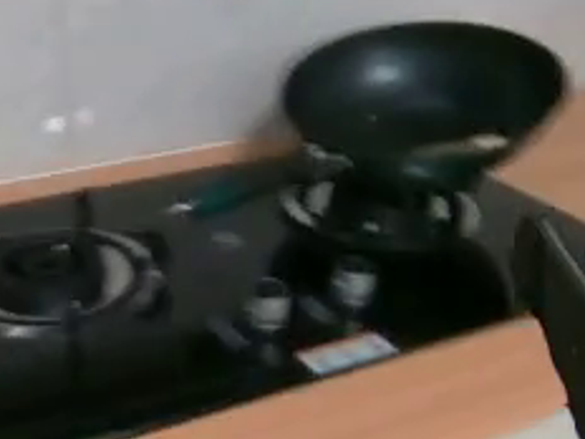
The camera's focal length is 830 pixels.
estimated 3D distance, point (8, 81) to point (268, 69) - 13.2 inches
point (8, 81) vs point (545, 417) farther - point (8, 81)
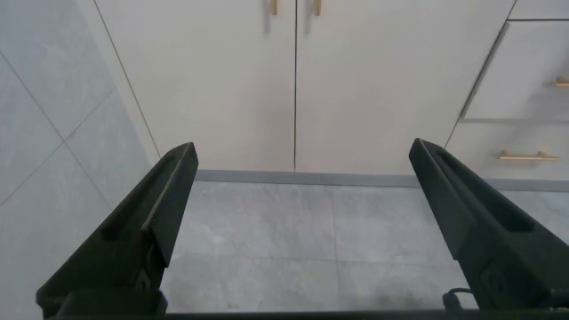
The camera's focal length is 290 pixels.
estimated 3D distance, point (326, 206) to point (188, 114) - 18.6 inches
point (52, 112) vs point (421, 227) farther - point (421, 227)
